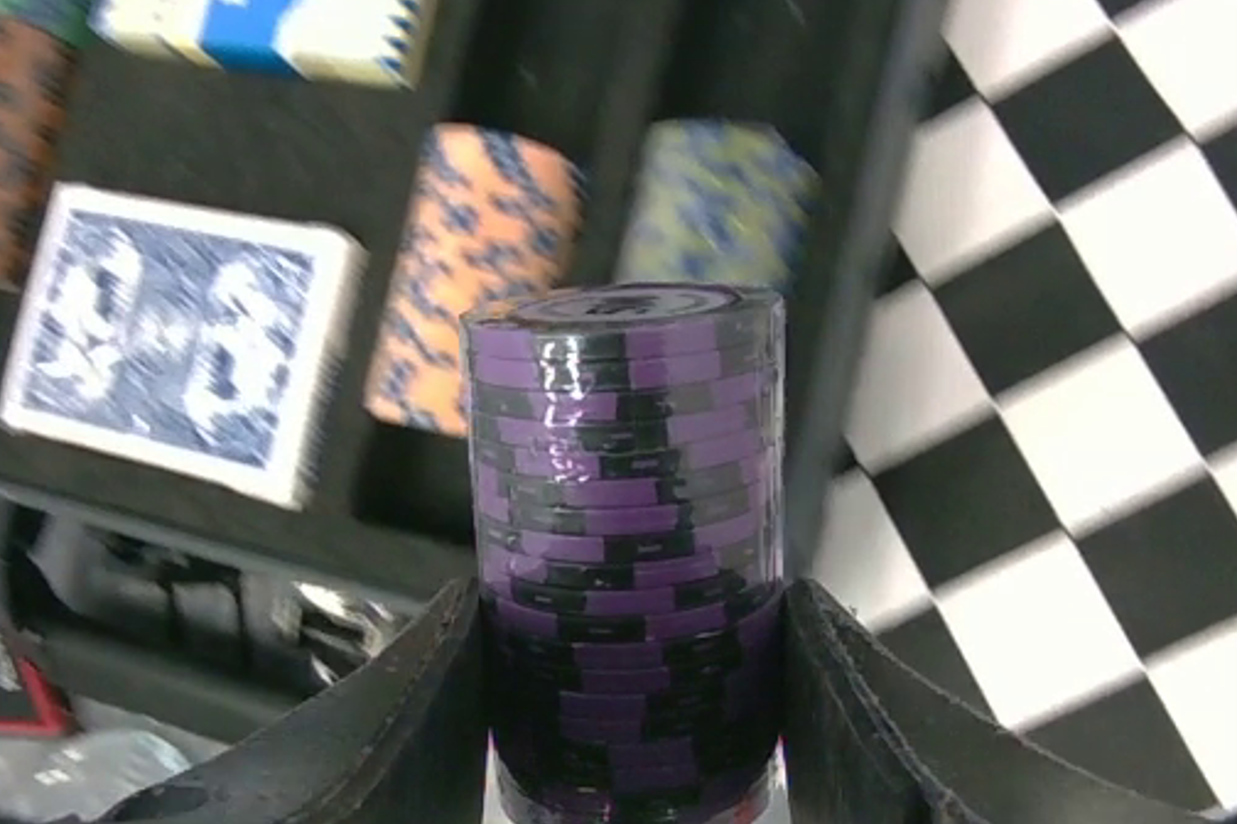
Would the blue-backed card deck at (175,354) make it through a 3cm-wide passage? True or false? false
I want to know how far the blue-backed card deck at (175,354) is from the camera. about 26.5cm
